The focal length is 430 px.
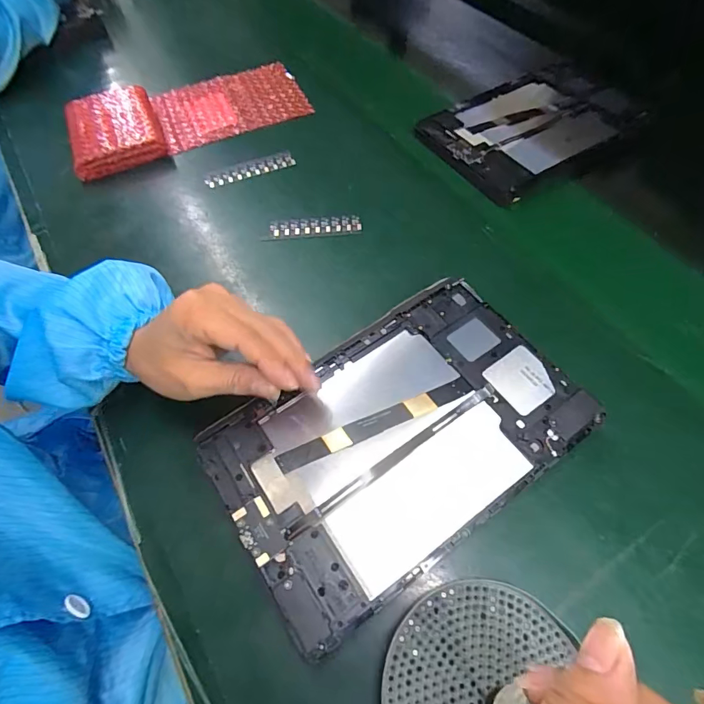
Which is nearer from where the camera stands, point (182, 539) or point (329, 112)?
point (182, 539)

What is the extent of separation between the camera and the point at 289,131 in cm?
50.7

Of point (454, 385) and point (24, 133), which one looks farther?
point (24, 133)

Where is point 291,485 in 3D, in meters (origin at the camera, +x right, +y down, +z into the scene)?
(-0.039, 0.086, 0.279)

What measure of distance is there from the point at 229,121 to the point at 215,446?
0.403 metres

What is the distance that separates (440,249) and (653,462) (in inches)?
9.66

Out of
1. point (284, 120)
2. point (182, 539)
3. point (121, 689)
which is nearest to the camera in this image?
point (182, 539)

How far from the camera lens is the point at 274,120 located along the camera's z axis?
517 millimetres

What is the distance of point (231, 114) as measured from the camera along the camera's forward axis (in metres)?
0.517

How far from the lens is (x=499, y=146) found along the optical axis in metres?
0.460

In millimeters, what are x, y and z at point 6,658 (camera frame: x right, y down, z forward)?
(-178, 158, 223)

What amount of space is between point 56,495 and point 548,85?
644 millimetres

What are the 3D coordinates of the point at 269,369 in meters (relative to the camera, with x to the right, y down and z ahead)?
(-0.048, 0.010, 0.251)

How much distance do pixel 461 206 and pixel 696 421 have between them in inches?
10.69

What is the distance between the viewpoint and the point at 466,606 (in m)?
0.258

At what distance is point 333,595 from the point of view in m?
0.248

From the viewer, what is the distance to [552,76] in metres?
0.532

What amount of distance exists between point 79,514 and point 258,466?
0.140m

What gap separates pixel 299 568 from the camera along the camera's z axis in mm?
255

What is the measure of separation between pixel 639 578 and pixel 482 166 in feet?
1.234

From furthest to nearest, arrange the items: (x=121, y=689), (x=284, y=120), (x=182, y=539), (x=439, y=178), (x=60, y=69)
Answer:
(x=60, y=69) > (x=284, y=120) > (x=439, y=178) > (x=121, y=689) > (x=182, y=539)

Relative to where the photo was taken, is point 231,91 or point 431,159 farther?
point 231,91

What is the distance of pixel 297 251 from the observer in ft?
1.364
